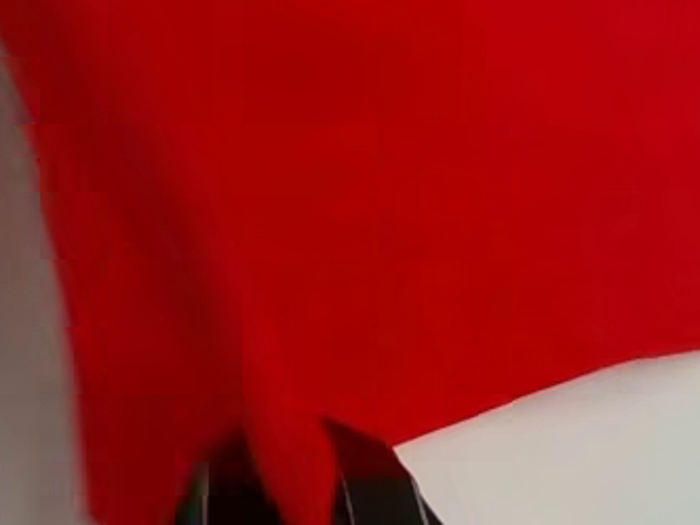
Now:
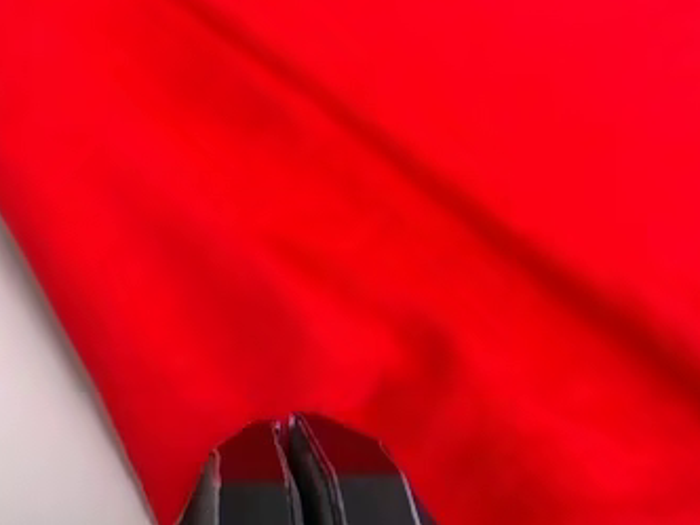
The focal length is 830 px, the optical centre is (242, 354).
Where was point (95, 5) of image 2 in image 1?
out of view
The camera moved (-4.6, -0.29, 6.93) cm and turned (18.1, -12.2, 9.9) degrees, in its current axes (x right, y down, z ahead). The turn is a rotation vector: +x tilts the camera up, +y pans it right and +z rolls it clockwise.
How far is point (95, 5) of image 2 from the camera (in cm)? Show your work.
Same point in image 1: out of view, so can't triangulate
Depth: about 15.5 cm
